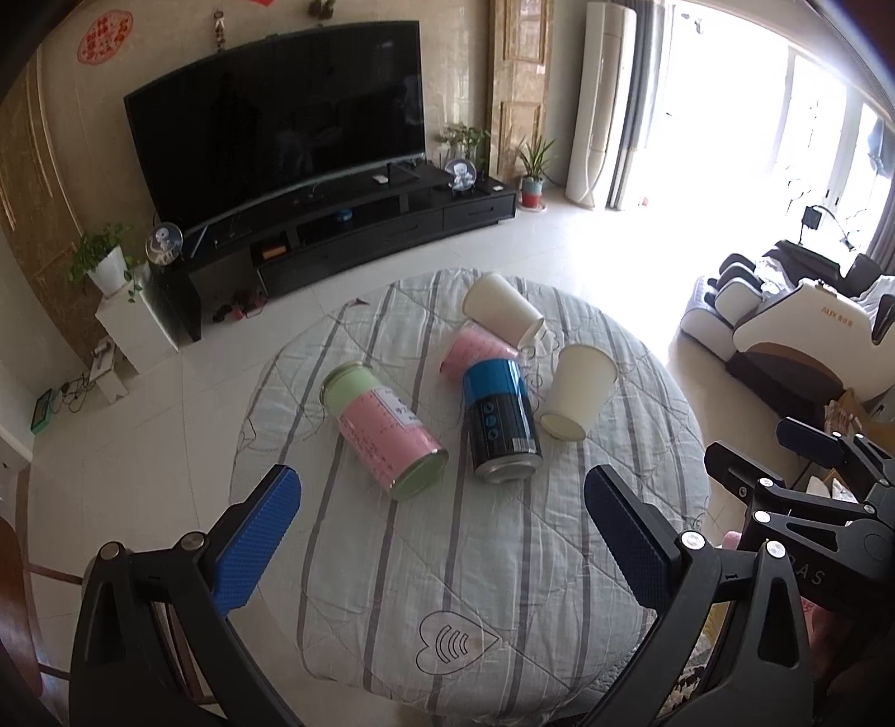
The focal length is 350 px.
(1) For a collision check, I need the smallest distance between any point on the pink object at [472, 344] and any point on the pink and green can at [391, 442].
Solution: Approximately 7.1 centimetres
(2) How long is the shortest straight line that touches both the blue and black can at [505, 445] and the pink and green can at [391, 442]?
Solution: Approximately 2.5 centimetres
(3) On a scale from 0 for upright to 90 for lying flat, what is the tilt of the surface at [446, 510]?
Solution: Approximately 90 deg
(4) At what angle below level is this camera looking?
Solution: Approximately 51 deg
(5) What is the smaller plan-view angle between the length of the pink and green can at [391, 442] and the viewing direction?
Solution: Approximately 42 deg
